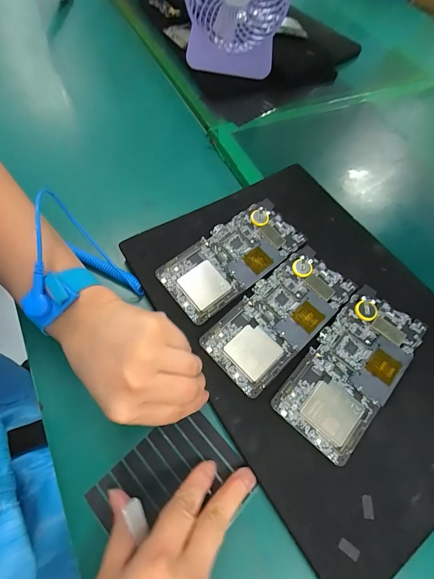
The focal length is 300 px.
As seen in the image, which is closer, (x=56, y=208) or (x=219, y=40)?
(x=56, y=208)

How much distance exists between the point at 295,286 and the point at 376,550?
8.36 inches

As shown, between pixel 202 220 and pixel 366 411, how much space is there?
0.242 metres

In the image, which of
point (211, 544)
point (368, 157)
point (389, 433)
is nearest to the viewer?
point (211, 544)

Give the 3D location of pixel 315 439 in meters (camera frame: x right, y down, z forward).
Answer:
(0.081, 0.123, 0.243)

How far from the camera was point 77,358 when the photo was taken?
213 mm

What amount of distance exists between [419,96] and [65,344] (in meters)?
0.671

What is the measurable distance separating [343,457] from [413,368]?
100 millimetres

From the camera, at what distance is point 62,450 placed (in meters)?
0.245

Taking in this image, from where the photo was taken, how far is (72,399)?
0.259 meters

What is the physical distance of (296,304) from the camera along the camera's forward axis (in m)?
0.291

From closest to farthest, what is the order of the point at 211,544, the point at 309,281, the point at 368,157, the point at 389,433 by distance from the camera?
1. the point at 211,544
2. the point at 389,433
3. the point at 309,281
4. the point at 368,157

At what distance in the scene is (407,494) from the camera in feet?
0.758

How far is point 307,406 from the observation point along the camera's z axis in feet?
0.829

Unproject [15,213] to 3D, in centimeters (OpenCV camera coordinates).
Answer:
(-15.4, -5.8, 22.6)

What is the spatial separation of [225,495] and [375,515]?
0.115 metres

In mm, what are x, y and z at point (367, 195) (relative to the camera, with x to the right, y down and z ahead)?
(348, -217, 684)

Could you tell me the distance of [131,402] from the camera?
0.625 feet

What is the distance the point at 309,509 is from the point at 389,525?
5.9 centimetres

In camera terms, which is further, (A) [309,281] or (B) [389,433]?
(A) [309,281]

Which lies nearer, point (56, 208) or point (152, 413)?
point (152, 413)

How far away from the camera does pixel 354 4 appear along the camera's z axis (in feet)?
2.431

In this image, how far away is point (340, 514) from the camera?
22.3 cm
